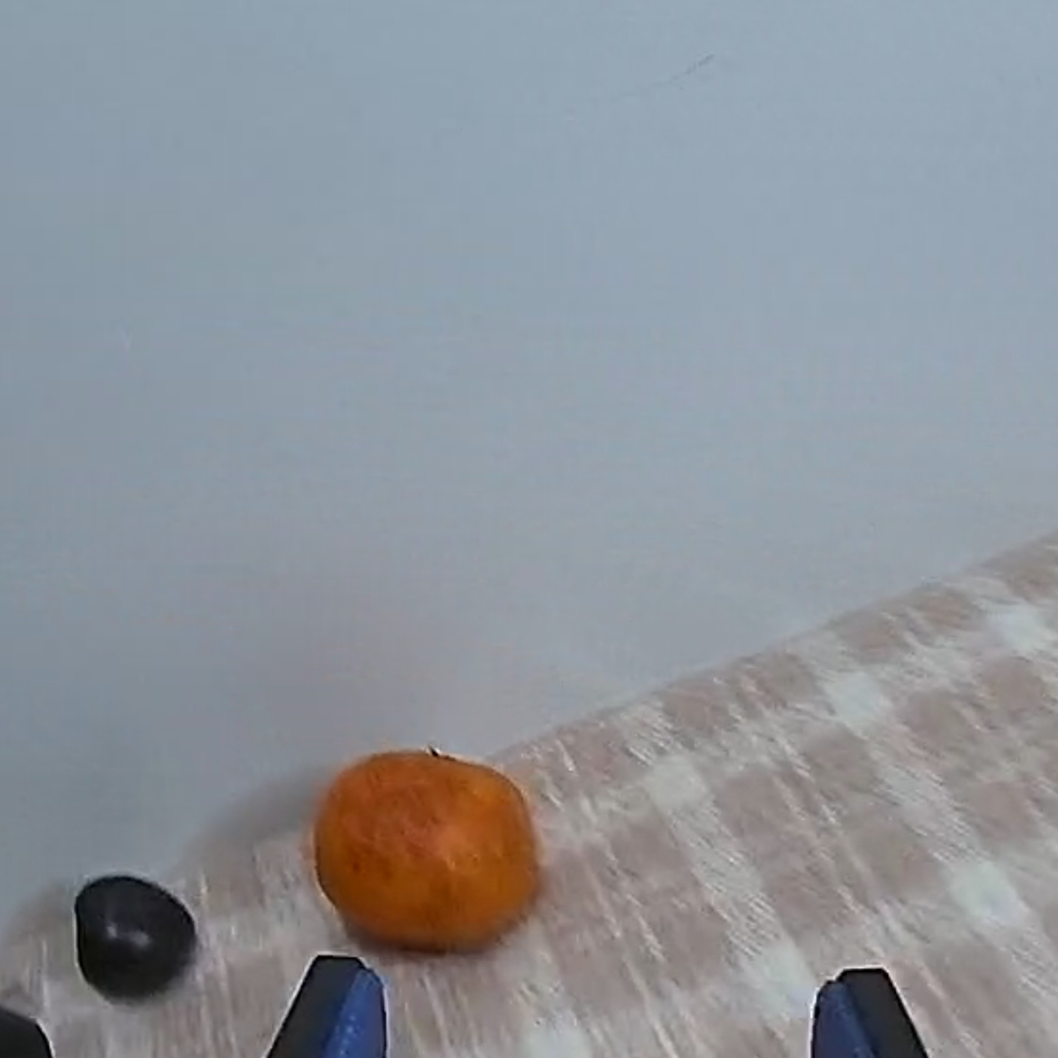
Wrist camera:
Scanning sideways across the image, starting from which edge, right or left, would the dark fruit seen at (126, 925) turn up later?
right

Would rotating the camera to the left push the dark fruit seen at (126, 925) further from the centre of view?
no

